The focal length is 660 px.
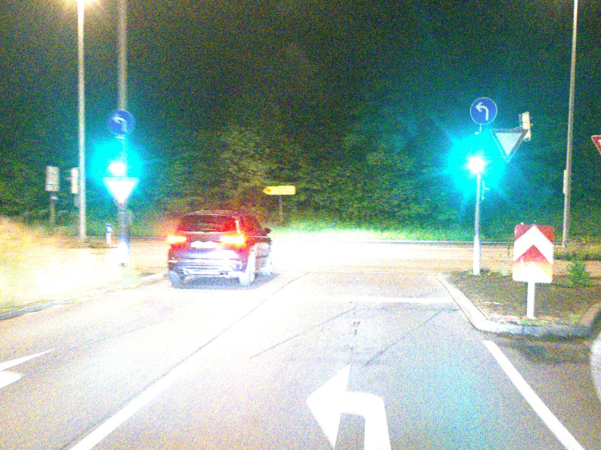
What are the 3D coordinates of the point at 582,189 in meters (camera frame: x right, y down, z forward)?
(18.05, -2.19, 42.40)

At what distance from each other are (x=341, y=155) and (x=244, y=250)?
30634 mm

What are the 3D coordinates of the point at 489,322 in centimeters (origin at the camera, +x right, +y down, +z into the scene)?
(259, 128, 910)

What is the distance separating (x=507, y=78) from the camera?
41515 millimetres

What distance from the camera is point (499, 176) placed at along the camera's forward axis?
41514 mm

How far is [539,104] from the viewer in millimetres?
43520

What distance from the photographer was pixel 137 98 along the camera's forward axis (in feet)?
156

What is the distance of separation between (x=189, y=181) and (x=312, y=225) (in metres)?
9.91

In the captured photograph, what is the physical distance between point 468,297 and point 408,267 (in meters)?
8.25

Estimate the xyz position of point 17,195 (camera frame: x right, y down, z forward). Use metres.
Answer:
(-20.51, -2.03, 47.14)

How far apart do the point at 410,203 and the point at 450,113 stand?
218 inches

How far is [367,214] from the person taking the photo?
42880mm

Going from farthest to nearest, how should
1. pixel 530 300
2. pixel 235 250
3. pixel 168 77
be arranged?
1. pixel 168 77
2. pixel 235 250
3. pixel 530 300

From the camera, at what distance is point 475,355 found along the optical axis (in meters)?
7.51

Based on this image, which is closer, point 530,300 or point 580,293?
point 530,300

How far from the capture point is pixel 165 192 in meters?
43.4

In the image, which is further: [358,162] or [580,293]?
[358,162]

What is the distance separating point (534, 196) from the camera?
139ft

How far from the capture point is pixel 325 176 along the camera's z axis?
42023 mm

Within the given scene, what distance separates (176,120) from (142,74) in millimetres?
6605

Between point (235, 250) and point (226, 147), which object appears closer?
point (235, 250)

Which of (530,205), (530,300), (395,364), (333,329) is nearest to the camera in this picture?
(395,364)

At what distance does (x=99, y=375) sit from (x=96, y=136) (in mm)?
40830
